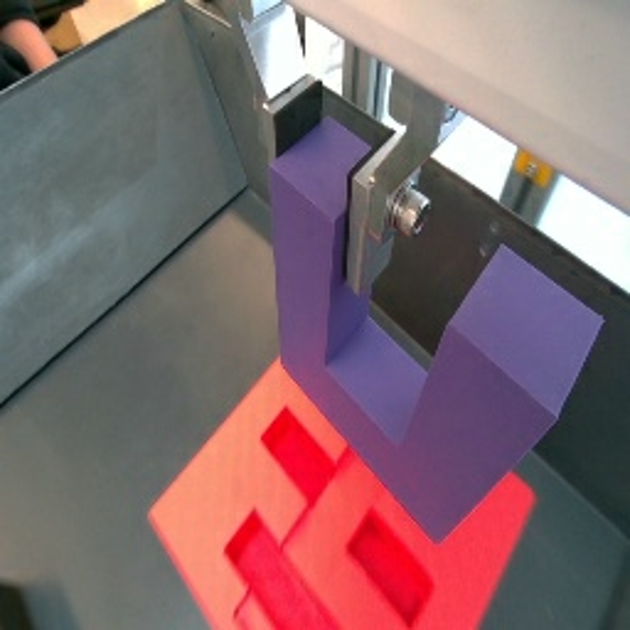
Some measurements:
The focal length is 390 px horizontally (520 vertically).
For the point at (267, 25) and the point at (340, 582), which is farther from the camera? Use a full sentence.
Of the point at (267, 25) and the point at (340, 582), the camera is farther from the point at (340, 582).
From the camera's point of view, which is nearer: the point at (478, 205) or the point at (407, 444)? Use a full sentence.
Looking at the point at (478, 205) and the point at (407, 444), the camera sits closer to the point at (407, 444).
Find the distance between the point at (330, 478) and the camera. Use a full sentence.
The camera sees the point at (330, 478) at a depth of 368 mm.
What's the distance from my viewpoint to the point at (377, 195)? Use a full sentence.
The point at (377, 195) has a depth from the camera of 110 mm.
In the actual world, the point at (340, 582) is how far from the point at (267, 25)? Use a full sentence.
Measured point to point, the point at (340, 582) and the point at (267, 25) are 286 mm apart.
